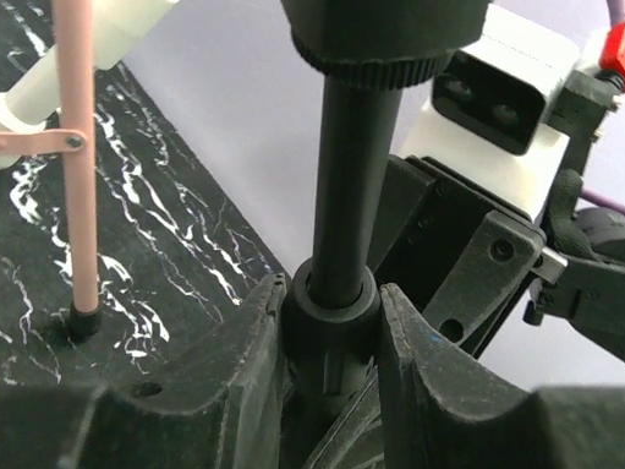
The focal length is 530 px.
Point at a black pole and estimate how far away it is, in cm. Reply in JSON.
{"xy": [358, 115], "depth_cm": 7.9}
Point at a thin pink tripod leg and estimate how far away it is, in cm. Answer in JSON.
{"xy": [70, 34], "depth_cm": 19.8}
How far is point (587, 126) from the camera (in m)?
0.18
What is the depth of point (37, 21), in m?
0.49
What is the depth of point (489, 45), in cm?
17.2
